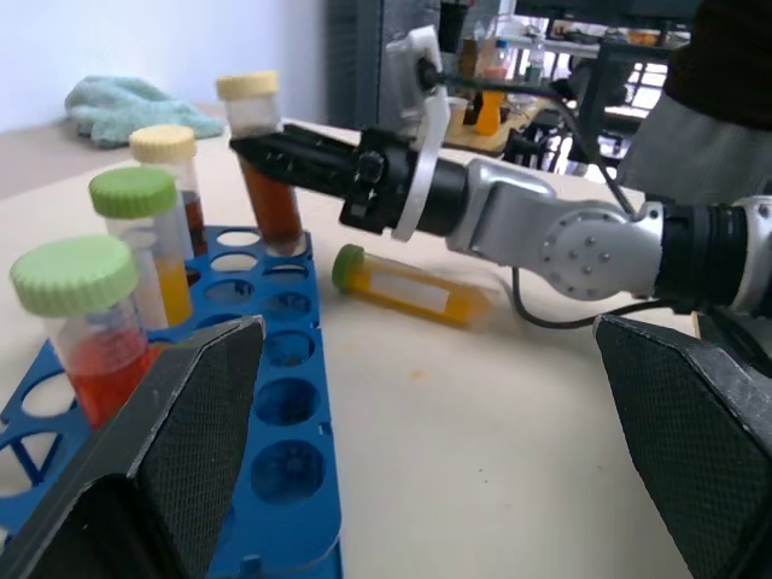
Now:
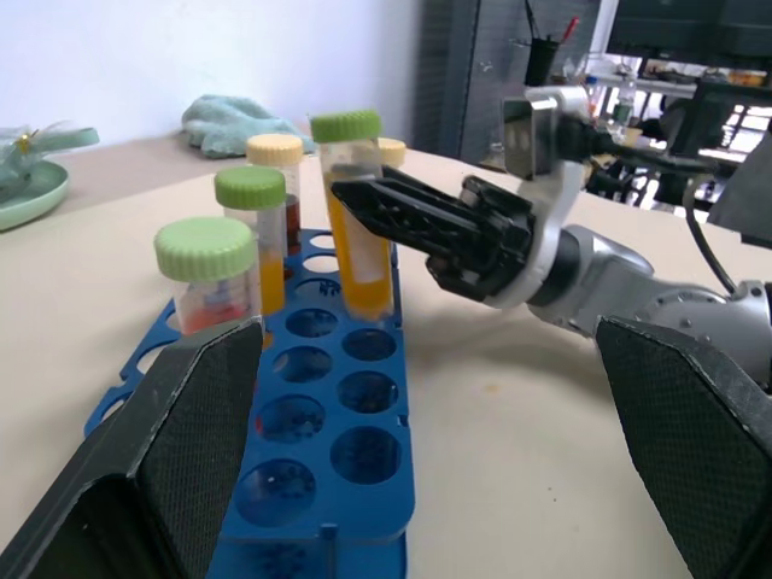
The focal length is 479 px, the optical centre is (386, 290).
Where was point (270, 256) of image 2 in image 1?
[168, 264]
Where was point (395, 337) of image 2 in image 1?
[313, 336]
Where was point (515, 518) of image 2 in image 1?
[448, 507]
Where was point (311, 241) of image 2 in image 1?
[218, 239]
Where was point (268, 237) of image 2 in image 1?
[163, 243]
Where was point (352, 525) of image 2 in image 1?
[276, 553]
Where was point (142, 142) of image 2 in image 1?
[22, 134]
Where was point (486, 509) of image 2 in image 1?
[420, 502]
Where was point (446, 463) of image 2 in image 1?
[377, 460]
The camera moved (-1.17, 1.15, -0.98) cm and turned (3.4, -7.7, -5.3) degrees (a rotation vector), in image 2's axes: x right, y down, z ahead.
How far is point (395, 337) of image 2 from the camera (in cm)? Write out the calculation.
Same point in image 1: (313, 336)
Lens distortion: small
With the camera's turn undone = (313, 336) rotated by (-3.4, 7.7, 5.3) degrees = (372, 360)
Shift in x = 372 - 395 = -23 px
Pixels from centre = 372 - 386 = -14 px
Depth = (focal length * move right - pixels from centre * move ahead) / shift = (479 * (-1.17) - (-14) * (-0.98)) / (-23) = (-560.43 - 13.72) / (-23) = -574.15 / (-23) = 25.0 cm
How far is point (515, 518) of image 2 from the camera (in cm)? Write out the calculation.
Same point in image 1: (448, 507)
Lens distortion: small
With the camera's turn undone = (448, 507) rotated by (-3.4, 7.7, 5.3) degrees = (495, 556)
Shift in y = 556 - 518 = 38 px
Pixels from centre = 556 - 290 = 266 px
Depth = (focal length * move down - pixels from centre * move ahead) / shift = (479 * 1.15 - 266 * (-0.98)) / 38 = (550.85 - (-260.68)) / 38 = 811.53 / 38 = 21.4 cm
